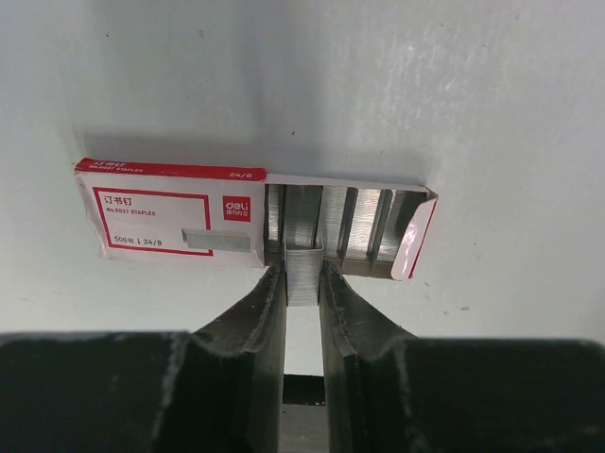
**Sideways move to line up with the flat red-and-white cardboard staple box at pixel (169, 212), please.**
Left by 4.9 centimeters.

**What is the forward (approach-axis) distance from the jaw tips to the flat red-and-white cardboard staple box at pixel (169, 212)?**
0.8 centimeters.

